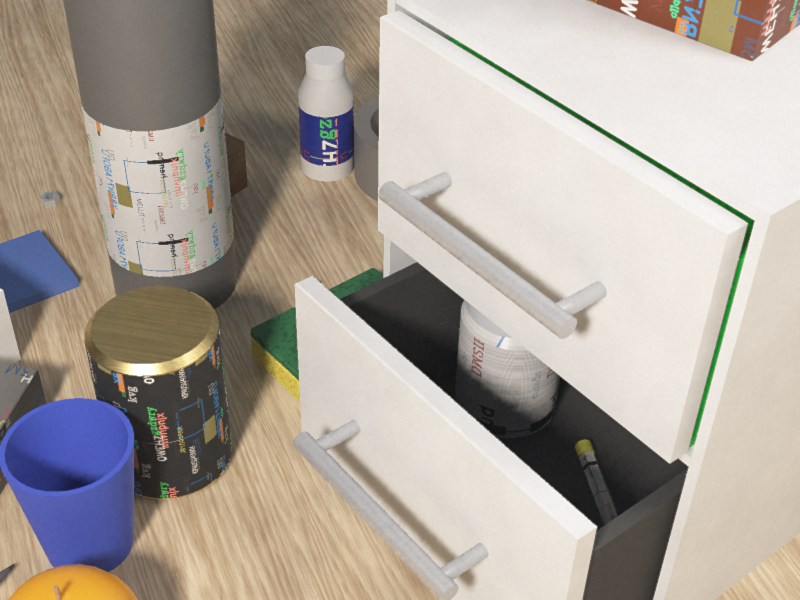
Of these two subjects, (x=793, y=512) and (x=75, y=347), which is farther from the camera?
(x=75, y=347)

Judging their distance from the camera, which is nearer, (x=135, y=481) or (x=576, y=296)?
(x=576, y=296)

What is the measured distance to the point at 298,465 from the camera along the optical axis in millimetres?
728

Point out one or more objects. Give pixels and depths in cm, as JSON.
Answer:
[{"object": "bottle", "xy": [326, 116], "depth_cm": 91.8}, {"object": "cup", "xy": [72, 461], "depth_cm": 67.1}]

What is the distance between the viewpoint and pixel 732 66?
532 millimetres

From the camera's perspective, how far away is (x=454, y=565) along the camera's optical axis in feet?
1.900

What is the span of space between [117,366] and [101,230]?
29.1 cm

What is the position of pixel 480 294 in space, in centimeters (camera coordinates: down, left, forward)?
(-0.3, -4.1, 60.6)

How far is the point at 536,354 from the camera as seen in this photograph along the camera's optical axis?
0.588 metres

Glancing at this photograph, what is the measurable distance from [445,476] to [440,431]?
2.8 cm

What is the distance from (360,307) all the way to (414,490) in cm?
11.2

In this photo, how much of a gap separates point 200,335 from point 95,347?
0.186 feet

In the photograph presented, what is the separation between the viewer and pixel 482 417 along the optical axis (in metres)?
0.724

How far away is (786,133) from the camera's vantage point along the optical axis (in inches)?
19.32

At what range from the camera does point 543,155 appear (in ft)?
1.711

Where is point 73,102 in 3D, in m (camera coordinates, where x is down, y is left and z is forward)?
(-0.173, 0.286, 1.041)

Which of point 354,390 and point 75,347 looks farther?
point 75,347

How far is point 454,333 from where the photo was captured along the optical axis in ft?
2.461
